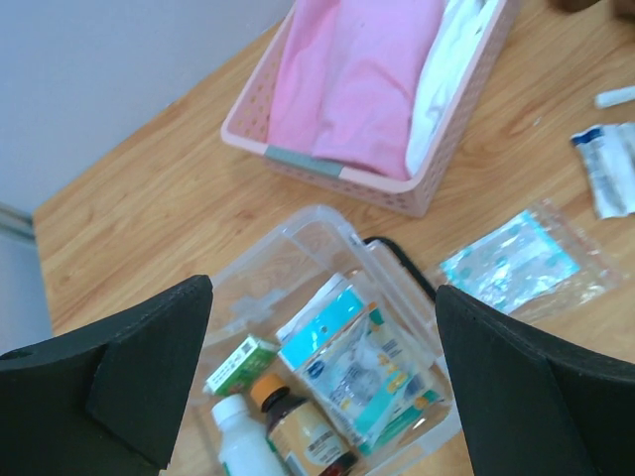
To line the gripper up with the pink basket at column 243, row 131, it needs to move 8.8 centimeters to the left.
In the pointing direction, the distance still to close between the jaws and the pink basket at column 243, row 131 is 26.1 centimeters.
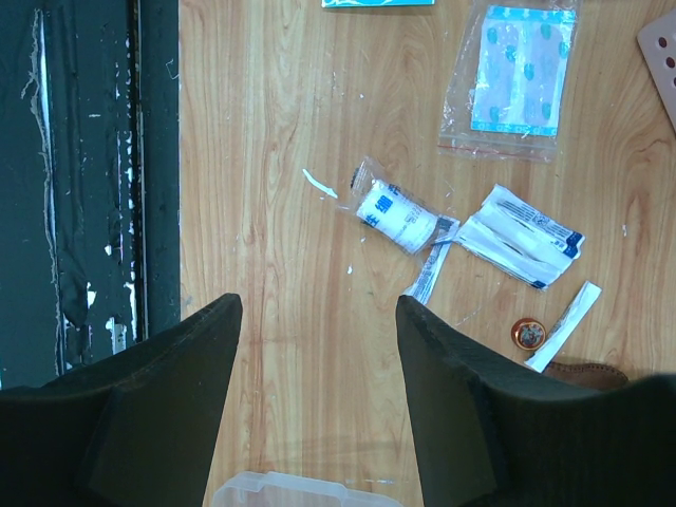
To line the gripper up with the teal packet at column 503, row 105, it needs to move 13.3 centimeters to the right.
In the pointing direction, the distance still to close between the jaws and the teal packet at column 503, row 105 is 20.0 centimeters.
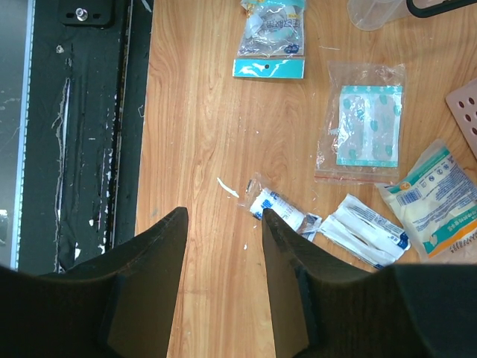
To line the gripper up with the white gauze packet at column 356, row 227, it needs to move 13.7 centimeters to the right.
In the pointing direction, the distance still to close between the jaws and the white gauze packet at column 356, row 227 is 7.9 centimeters.
